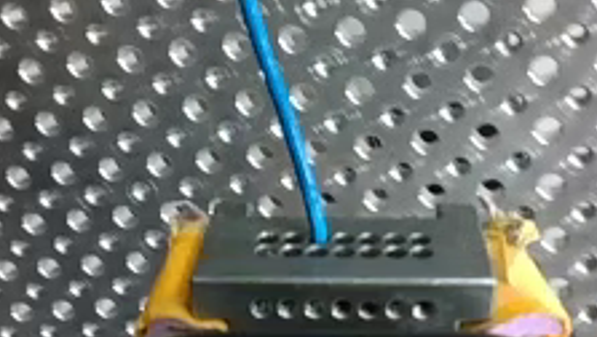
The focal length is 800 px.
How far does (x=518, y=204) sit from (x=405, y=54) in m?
0.06

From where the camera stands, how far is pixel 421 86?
26.8 centimetres

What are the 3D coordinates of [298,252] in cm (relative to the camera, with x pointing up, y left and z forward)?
(-1.2, 0.0, 11.8)

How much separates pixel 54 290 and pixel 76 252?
0.02m

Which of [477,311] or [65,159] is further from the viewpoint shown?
[65,159]

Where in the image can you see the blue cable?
(269, 44)

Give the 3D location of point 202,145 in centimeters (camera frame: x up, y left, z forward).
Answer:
(0.8, 3.5, 29.5)

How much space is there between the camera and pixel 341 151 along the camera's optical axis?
28.2 cm

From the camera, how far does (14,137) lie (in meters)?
0.32

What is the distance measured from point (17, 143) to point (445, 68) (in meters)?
0.17

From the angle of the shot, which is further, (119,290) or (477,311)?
(119,290)

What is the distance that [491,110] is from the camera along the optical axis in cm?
26.2

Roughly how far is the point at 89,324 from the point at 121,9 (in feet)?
0.44

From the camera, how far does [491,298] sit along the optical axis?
0.11 meters

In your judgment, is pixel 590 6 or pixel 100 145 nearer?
pixel 590 6

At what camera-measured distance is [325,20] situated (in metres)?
0.27

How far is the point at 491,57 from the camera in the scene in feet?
0.84

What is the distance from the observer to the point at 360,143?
11.03 inches

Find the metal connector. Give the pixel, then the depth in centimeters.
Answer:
(335, 282), 11.1 centimeters
